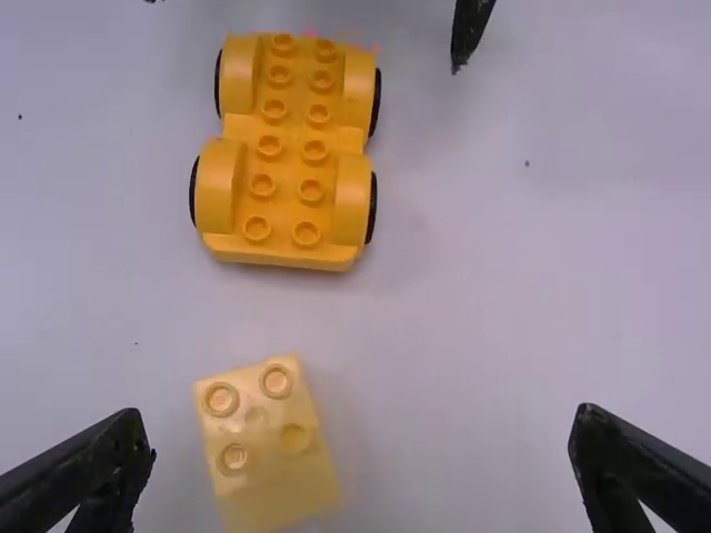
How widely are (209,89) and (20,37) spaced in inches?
3.12

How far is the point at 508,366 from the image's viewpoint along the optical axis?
157mm

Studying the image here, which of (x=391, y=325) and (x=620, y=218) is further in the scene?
(x=620, y=218)

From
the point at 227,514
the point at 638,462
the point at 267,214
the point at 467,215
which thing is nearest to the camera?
the point at 638,462

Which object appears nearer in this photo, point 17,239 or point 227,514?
point 227,514

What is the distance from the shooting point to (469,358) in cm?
15.6

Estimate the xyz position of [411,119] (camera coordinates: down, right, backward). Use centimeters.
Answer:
(-6.6, 2.4, -19.0)

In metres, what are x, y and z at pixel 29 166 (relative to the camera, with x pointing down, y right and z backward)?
(-0.039, -0.121, -0.160)

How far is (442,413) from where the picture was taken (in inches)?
5.84

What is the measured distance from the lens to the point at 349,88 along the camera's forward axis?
0.156 metres

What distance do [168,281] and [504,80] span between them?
0.173 metres

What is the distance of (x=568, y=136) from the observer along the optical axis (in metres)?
0.198

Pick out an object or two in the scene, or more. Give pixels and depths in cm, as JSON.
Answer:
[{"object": "block", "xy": [266, 449], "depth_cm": 12.0}]

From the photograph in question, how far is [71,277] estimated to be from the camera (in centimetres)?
14.8

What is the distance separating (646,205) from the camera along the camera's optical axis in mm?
190

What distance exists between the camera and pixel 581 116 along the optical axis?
0.204 m

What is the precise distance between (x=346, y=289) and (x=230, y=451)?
66 millimetres

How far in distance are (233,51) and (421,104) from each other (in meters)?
0.084
